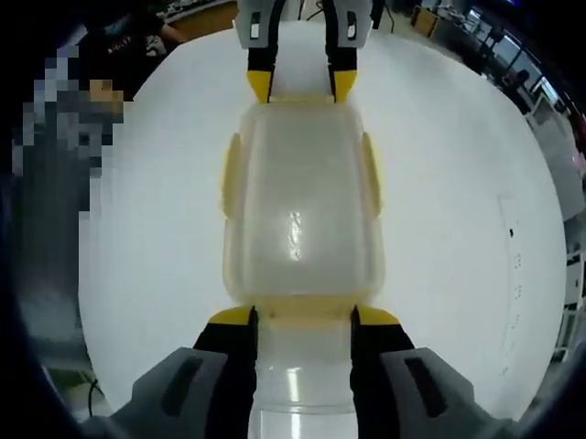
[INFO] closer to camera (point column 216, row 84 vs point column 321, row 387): point column 321, row 387
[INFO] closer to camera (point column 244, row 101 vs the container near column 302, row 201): the container near column 302, row 201
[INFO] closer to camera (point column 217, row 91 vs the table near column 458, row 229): the table near column 458, row 229
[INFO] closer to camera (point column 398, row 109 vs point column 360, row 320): point column 360, row 320
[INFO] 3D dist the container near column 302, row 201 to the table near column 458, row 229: 15cm
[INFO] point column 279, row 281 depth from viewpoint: 13cm
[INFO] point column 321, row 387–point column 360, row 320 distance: 8cm
